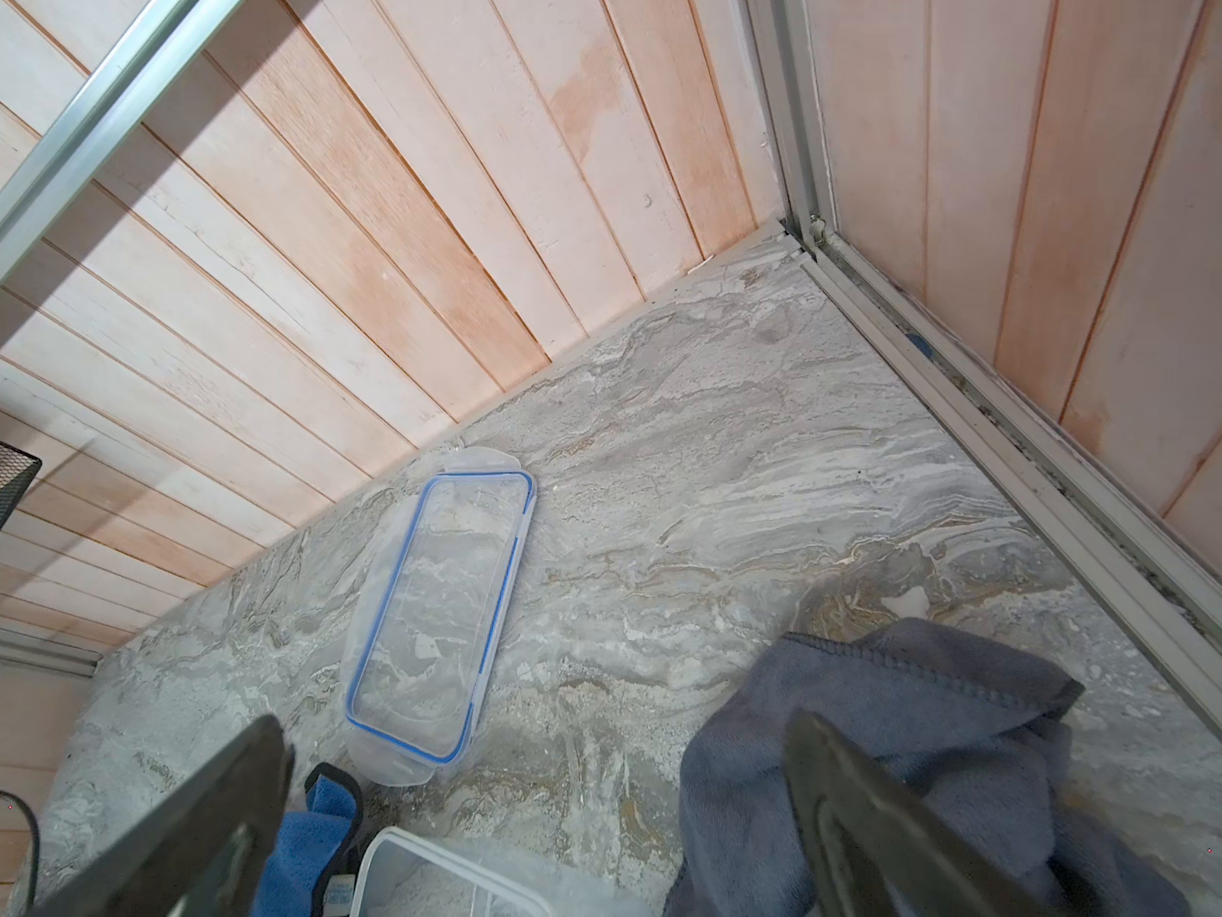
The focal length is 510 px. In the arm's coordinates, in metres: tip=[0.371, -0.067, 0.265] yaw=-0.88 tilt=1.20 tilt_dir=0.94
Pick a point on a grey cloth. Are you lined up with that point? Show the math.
Grey cloth: pixel (950, 704)
Spot straight below the gripper: (809, 831)
Gap right in the picture ~ 0.076 m
Gap up in the picture ~ 0.033 m
Picture right, in the arm's axes = (cos(yaw), sin(yaw)) = (cos(-0.88), sin(-0.88)) = (0.637, -0.771)
Picture up, in the arm's axes = (-sin(yaw), cos(yaw)) = (0.771, 0.637)
Move = gap right * picture right + gap up * picture up = 0.076 * (0.637, -0.771) + 0.033 * (0.771, 0.637) = (0.074, -0.038) m
Goal = tip + move = (0.371, -0.067) + (0.074, -0.038) = (0.445, -0.105) m
Length of the move = sqrt(0.074**2 + (-0.038)**2) = 0.083 m
Lined up (within 0.02 m)? 0.083 >= 0.02, so no
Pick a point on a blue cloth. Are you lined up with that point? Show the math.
Blue cloth: pixel (314, 835)
Spot straight below the gripper: (809, 831)
Gap right in the picture ~ -0.326 m
Gap up in the picture ~ 0.002 m
Picture right, in the arm's axes = (cos(yaw), sin(yaw)) = (cos(-0.88), sin(-0.88)) = (0.637, -0.771)
Picture up, in the arm's axes = (-sin(yaw), cos(yaw)) = (0.771, 0.637)
Move = gap right * picture right + gap up * picture up = -0.326 * (0.637, -0.771) + 0.002 * (0.771, 0.637) = (-0.206, 0.253) m
Goal = tip + move = (0.371, -0.067) + (-0.206, 0.253) = (0.165, 0.186) m
Length of the move = sqrt((-0.206)**2 + 0.253**2) = 0.326 m
Lined up (within 0.02 m)? 0.326 >= 0.02, so no
